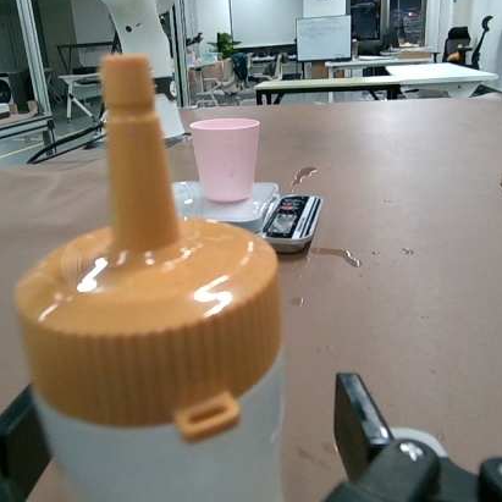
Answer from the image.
> If a scanner read this picture from top to bottom, which of the bottle at (150, 315) or the cup would get scanned last? Format: JSON
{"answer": "the bottle"}
> If this photo were turned upside down, which would then appear lower in it: the cup or the bottle at (150, 315)? Format: JSON
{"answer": "the cup"}
> To slip past the bottle at (150, 315) without contact, should the gripper travel along the right or left part of the frame? Format: JSON
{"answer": "right"}
> Suppose a radar at the camera lens pinged once. Would the echo off the cup arrive after the echo off the bottle at (150, 315)? Format: JSON
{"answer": "yes"}
